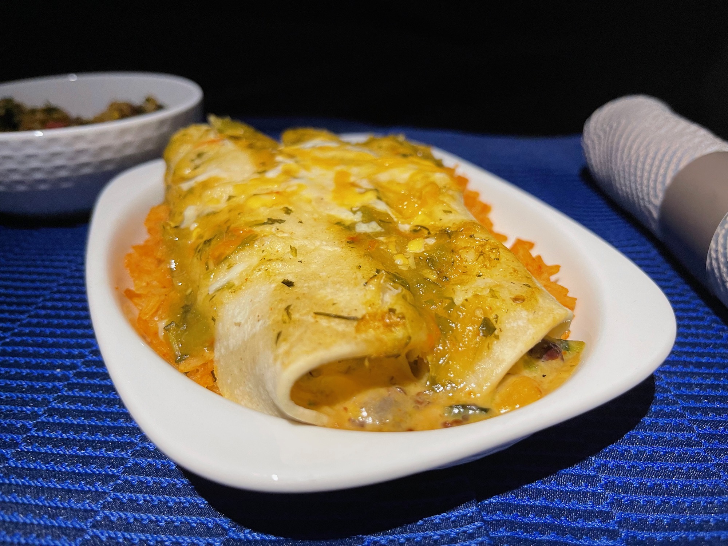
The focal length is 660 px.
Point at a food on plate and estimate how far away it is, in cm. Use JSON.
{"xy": [343, 284], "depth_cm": 20.3}
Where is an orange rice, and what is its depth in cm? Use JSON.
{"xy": [163, 295], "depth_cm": 25.1}
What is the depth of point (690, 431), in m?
0.22
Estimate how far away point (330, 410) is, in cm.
19.4
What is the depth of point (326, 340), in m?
0.19
